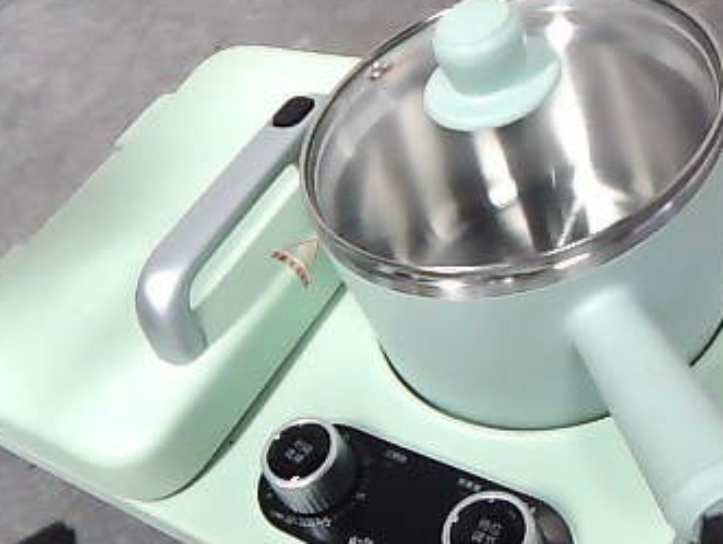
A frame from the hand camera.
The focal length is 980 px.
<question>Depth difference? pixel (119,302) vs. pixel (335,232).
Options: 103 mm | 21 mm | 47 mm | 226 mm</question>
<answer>103 mm</answer>
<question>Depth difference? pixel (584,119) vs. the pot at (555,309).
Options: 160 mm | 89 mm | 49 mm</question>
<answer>49 mm</answer>
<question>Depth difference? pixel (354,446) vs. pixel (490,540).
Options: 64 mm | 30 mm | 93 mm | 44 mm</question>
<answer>64 mm</answer>
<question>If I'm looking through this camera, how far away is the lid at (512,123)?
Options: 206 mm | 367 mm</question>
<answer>367 mm</answer>
